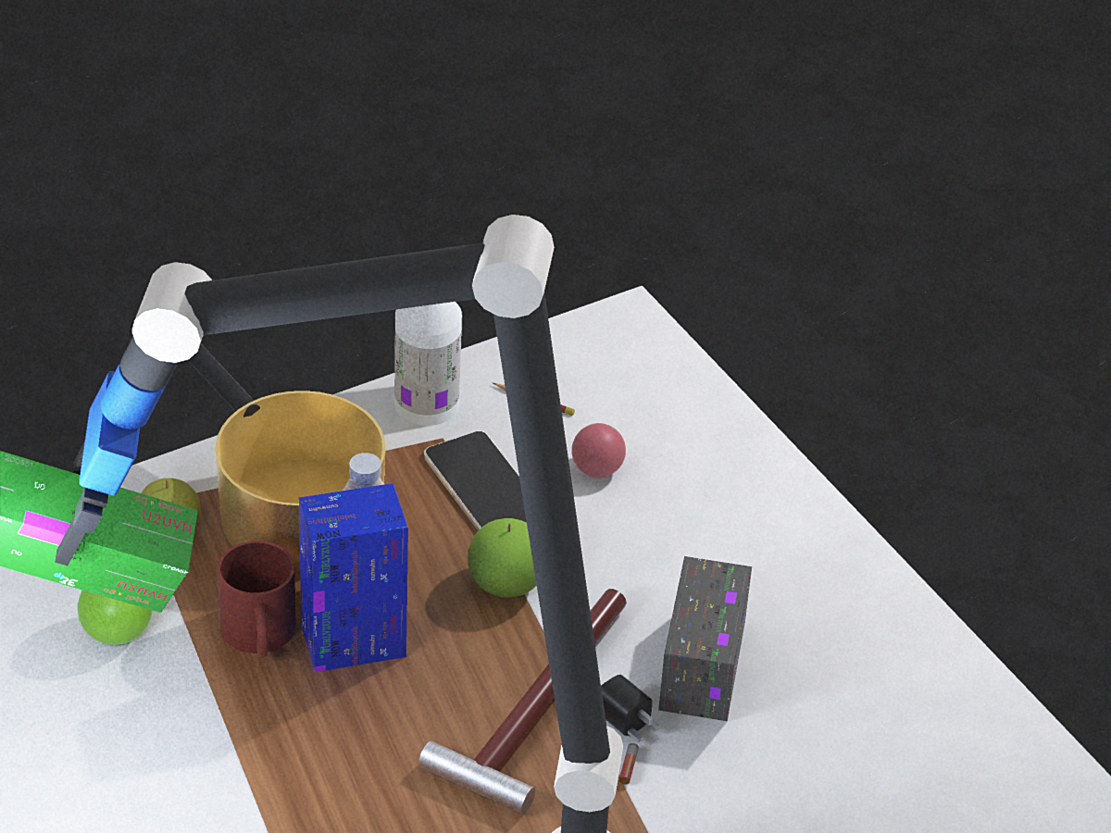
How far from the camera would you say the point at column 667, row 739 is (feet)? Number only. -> 9.0
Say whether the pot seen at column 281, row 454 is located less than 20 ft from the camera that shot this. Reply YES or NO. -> YES
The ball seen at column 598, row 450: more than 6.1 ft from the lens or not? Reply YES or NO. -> YES
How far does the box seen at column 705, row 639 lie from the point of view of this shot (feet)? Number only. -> 9.0
